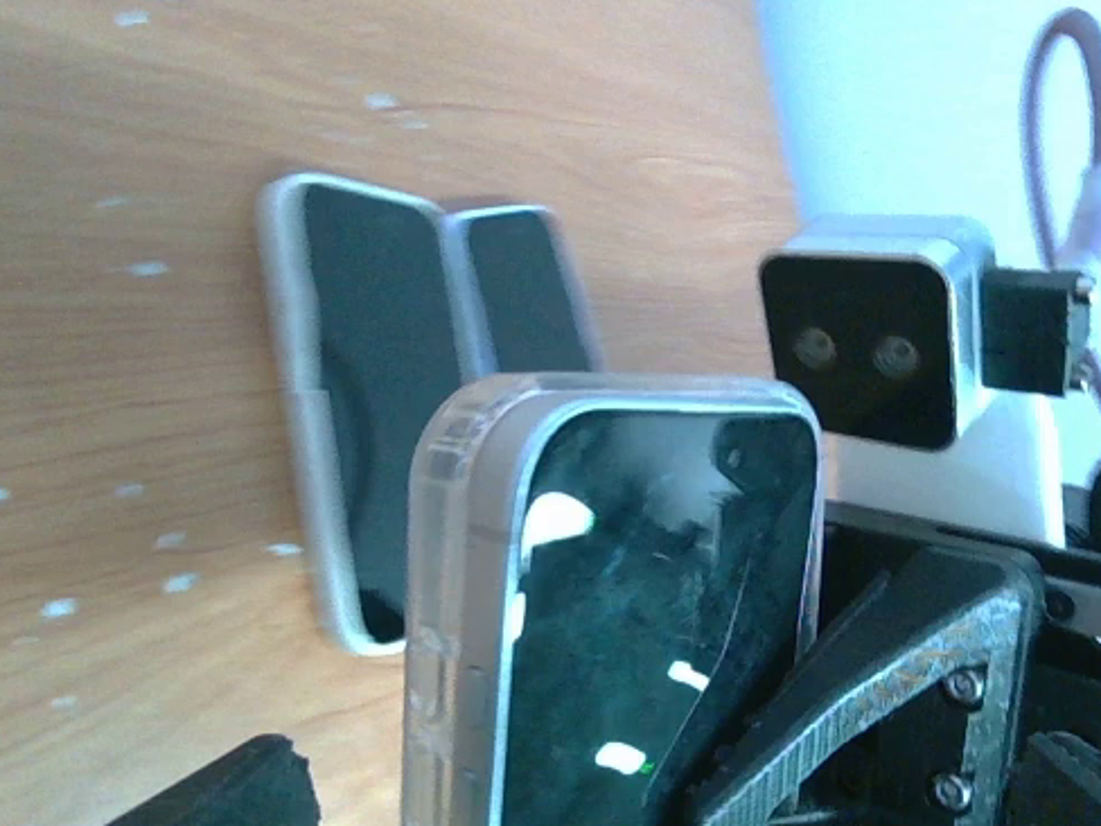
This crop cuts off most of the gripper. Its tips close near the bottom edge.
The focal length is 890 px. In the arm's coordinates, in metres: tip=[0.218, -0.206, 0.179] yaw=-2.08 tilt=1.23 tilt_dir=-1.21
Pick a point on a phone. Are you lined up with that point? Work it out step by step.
Phone: pixel (375, 429)
Where the gripper would land if lowered vertically: (489, 790)
Error right in the image ≈ 0.091 m (measured parallel to the ground, though from here the point appears left of the landing spot)
Error up in the image ≈ 0.110 m
Image right, in the arm's axes = (cos(yaw), sin(yaw)) = (cos(-2.08), sin(-2.08)) = (-0.487, -0.873)
Image up, in the arm's axes = (-sin(yaw), cos(yaw)) = (0.873, -0.487)
Move = error right · image right + error up · image up = 0.091 · (-0.487, -0.873) + 0.110 · (0.873, -0.487) = (0.052, -0.133) m
Target = tip + move = (0.218, -0.206) + (0.052, -0.133) = (0.270, -0.339) m
Distance to move = √(0.052² + (-0.133)²) = 0.143 m
Lined up (within 0.02 m)? 0.143 ≥ 0.02, so no
